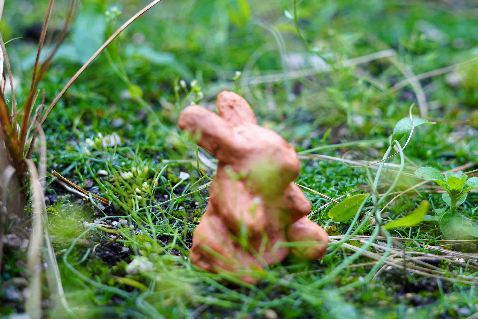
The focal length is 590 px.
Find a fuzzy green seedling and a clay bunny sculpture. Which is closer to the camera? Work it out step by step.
Fuzzy green seedling: at (453, 201), depth ≈ 21.7 cm
Clay bunny sculpture: at (248, 193), depth ≈ 18.5 cm
Compare the depths: 18.5 < 21.7
Answer: clay bunny sculpture
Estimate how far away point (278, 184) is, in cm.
18.4
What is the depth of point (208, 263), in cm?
18.6
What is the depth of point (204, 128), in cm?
18.6
